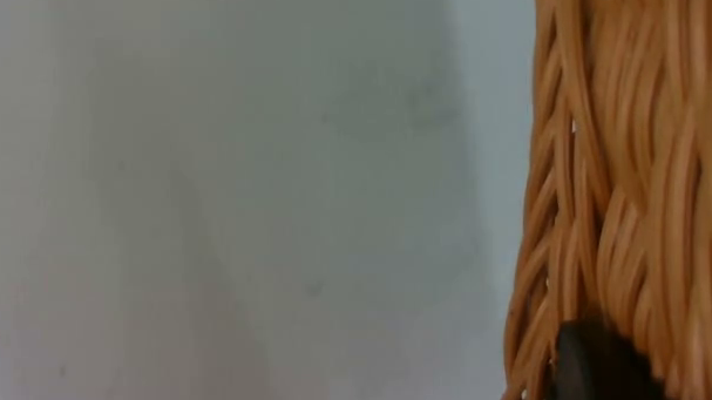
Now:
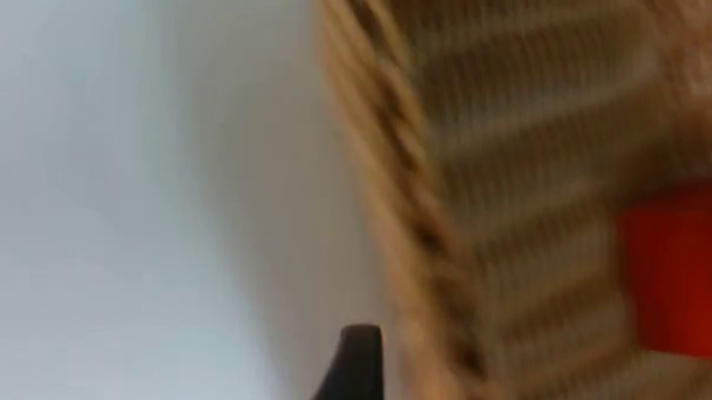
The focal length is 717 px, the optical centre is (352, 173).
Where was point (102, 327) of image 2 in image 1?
out of view
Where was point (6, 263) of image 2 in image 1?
out of view
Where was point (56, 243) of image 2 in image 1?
out of view
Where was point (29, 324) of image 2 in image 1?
out of view
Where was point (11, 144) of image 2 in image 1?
out of view
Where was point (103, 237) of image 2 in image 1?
out of view
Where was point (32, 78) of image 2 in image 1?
out of view
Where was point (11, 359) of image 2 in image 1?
out of view
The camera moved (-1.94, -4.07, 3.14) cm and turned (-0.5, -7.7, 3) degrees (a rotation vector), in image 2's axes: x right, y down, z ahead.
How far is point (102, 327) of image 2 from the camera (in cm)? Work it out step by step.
In image 1: out of view, so can't triangulate
Depth by eye ≈ 17.9 cm
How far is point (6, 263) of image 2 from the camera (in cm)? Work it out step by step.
In image 1: out of view, so can't triangulate
Depth by eye ≈ 16.8 cm
